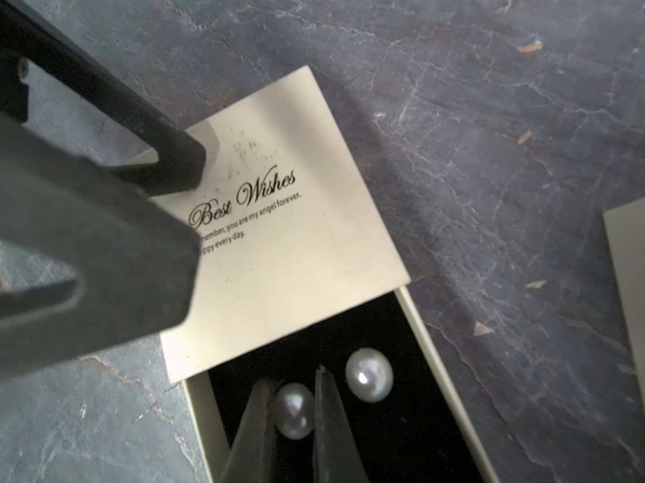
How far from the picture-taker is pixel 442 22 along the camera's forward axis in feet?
0.484

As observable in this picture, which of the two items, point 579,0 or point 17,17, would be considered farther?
point 579,0

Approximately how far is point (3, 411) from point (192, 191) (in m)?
0.141

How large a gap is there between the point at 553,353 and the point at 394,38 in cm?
13.7

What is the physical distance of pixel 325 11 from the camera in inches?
6.19

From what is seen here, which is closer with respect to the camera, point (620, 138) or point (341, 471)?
point (341, 471)

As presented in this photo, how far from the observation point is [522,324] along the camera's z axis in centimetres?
11.9

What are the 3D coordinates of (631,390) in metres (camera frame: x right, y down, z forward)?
(0.096, 0.044, 0.112)

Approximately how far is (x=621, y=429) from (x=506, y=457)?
0.034 meters

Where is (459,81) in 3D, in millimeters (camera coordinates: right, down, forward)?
(58, -65, 140)

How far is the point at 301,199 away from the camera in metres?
0.112

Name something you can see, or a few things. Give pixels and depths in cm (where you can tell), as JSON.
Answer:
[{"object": "half-open drawer", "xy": [423, 330]}, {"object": "table", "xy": [522, 105], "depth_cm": 13.5}]

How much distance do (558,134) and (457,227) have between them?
5.2cm

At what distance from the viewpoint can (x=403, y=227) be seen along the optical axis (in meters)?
0.130

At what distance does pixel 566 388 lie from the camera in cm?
11.4

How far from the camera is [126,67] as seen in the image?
0.552ft

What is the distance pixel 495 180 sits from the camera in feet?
0.427

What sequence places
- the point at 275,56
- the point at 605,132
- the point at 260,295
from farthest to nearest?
the point at 275,56
the point at 605,132
the point at 260,295
